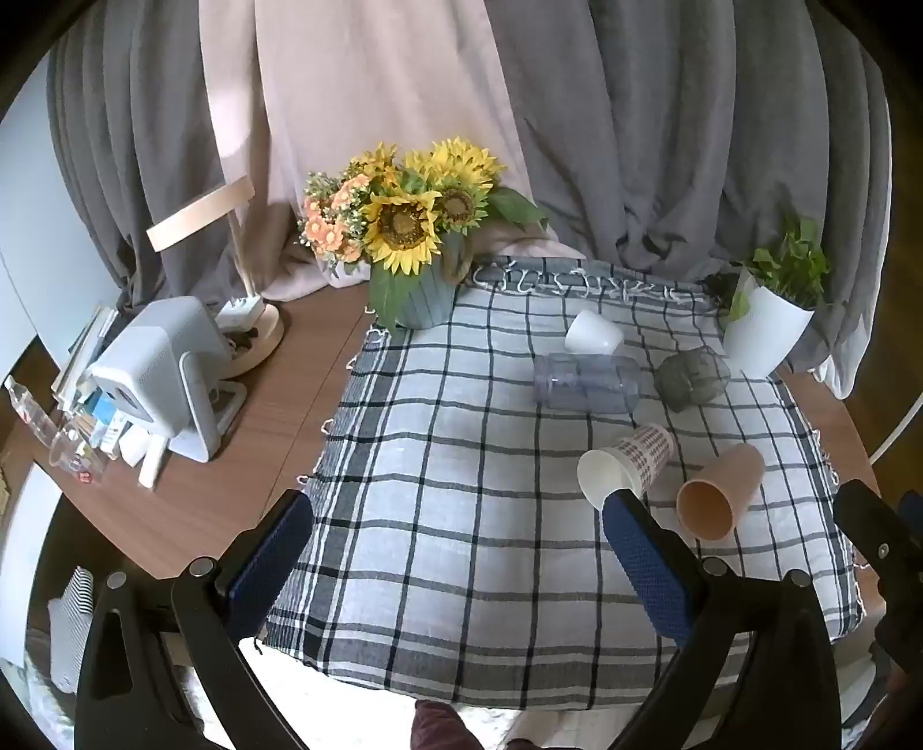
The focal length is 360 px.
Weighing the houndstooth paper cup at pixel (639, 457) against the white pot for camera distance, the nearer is the houndstooth paper cup.
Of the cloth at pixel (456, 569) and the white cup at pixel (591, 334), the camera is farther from the white cup.
